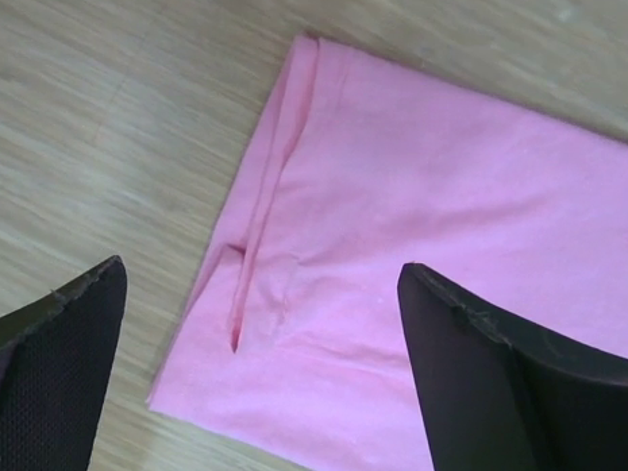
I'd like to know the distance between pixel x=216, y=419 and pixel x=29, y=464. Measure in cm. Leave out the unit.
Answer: 21.2
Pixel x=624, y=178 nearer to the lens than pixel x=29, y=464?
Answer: nope
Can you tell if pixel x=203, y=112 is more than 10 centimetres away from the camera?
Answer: yep
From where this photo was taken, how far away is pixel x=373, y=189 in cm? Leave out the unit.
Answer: 25.2
